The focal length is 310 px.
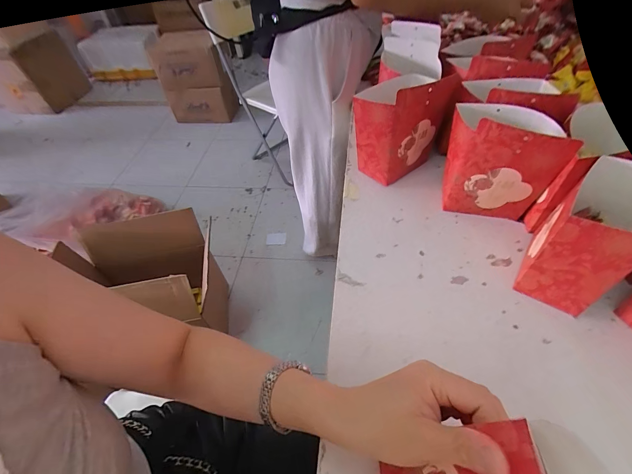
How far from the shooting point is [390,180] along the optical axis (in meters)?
0.496

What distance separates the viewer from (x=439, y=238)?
419 millimetres

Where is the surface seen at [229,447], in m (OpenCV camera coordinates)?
(-0.122, 0.297, 0.432)

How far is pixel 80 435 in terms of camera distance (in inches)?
8.42

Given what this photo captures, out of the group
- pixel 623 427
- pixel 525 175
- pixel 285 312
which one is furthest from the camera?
pixel 285 312

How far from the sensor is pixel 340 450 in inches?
10.95

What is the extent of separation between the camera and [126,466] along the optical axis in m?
0.249

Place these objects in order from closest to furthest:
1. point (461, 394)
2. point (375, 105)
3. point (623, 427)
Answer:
point (461, 394) → point (623, 427) → point (375, 105)

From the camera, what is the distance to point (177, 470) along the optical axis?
14.99 inches

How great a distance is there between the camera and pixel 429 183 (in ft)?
1.639

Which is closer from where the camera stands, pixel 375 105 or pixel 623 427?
pixel 623 427

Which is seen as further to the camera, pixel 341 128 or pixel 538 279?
pixel 341 128

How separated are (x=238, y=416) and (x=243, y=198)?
1.344 meters

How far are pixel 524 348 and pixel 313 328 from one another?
84.6cm

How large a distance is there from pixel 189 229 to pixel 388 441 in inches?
37.30

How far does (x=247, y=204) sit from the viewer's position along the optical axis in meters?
1.509

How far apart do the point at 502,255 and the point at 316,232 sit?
707 mm

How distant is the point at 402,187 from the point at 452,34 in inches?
25.23

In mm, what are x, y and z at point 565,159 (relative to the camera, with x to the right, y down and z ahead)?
(267, -83, 326)

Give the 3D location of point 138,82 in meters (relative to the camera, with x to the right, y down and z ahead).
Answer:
(-1.268, -1.101, 2.183)

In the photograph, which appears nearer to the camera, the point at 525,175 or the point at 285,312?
the point at 525,175

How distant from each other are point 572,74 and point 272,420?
2.552 feet

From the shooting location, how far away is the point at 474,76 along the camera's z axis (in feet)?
1.460
